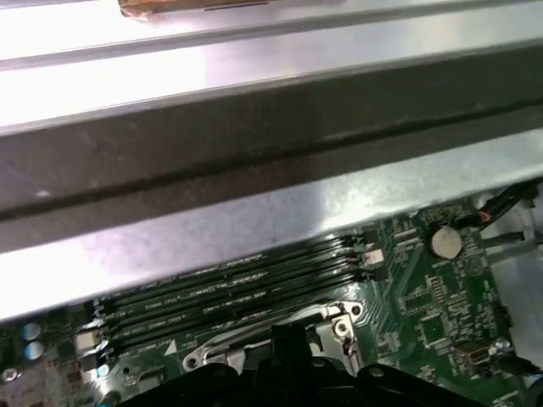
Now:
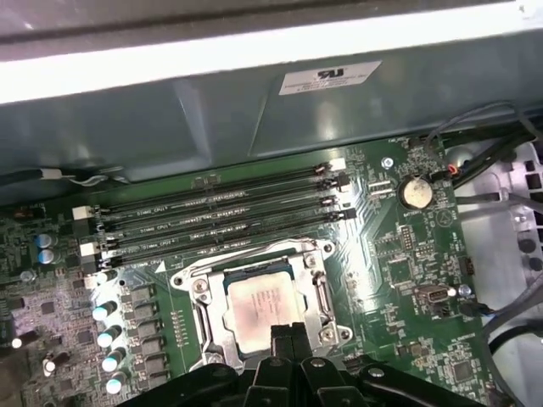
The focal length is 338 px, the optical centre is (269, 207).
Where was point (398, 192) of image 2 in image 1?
[425, 242]
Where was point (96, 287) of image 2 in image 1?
[95, 379]
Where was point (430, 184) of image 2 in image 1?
[458, 231]
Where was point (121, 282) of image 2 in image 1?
[125, 370]
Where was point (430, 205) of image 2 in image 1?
[460, 255]
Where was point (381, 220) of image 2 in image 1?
[410, 273]
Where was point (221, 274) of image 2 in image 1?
[242, 352]
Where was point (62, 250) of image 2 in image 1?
[53, 338]
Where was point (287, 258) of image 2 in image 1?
[313, 327]
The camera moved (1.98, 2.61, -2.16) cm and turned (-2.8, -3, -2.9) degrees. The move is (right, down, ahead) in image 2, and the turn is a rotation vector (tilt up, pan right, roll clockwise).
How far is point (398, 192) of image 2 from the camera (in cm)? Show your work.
Same point in image 1: (425, 242)
Lens distortion: small
With the camera's turn undone = (425, 242) rotated by (2.8, 3, 2.9) degrees = (445, 235)
Shift in x = 445 - 398 = 47 px
Pixels from centre = 445 - 269 = 176 px
Depth = (focal length * move right - pixels from centre * move ahead) / shift = (338 * 1.98 - 176 * (-2.16)) / 47 = (669.24 - (-380.16)) / 47 = 1049.4 / 47 = 22.3 cm
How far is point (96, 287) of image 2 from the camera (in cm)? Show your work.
Same point in image 1: (95, 379)
Lens distortion: small
With the camera's turn undone = (95, 379) rotated by (2.8, 3, 2.9) degrees = (113, 347)
Shift in y = 347 - 287 = 60 px
Pixels from centre = 347 - 207 = 140 px
Depth = (focal length * move down - pixels from centre * move ahead) / shift = (338 * 2.61 - 140 * (-2.16)) / 60 = (882.18 - (-302.4)) / 60 = 1184.58 / 60 = 19.7 cm
